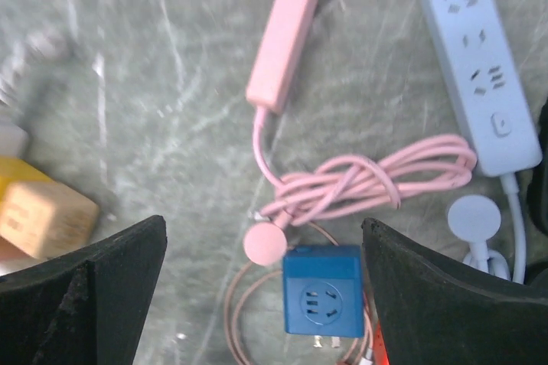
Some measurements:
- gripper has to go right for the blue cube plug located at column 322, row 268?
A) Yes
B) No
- A)
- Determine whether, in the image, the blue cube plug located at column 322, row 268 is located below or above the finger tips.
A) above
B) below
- B)
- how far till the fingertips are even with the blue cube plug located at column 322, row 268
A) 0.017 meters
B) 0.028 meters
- B)
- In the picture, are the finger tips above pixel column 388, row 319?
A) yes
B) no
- A)
